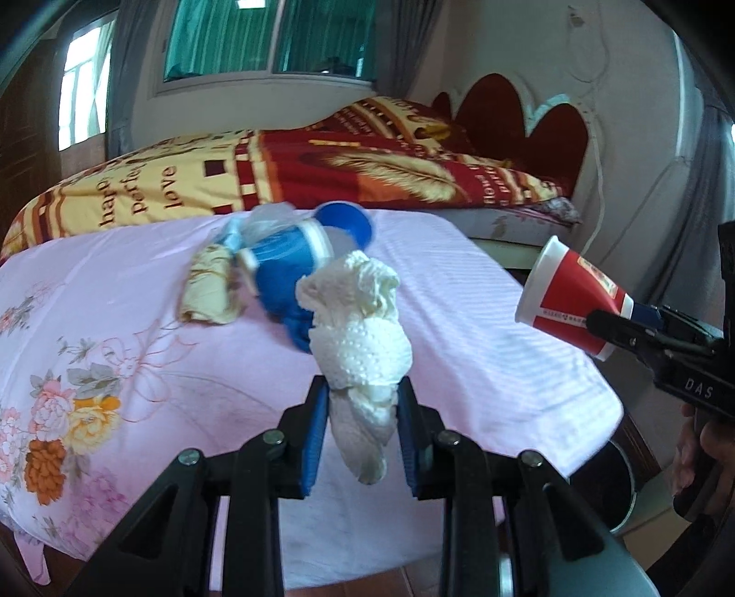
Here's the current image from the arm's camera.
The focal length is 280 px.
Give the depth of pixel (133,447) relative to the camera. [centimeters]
13.4 centimeters

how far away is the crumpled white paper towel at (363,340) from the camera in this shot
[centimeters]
10.6 centimeters

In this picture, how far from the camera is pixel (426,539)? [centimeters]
12.6 centimeters

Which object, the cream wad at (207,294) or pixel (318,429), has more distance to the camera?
the cream wad at (207,294)

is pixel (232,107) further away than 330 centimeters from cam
no

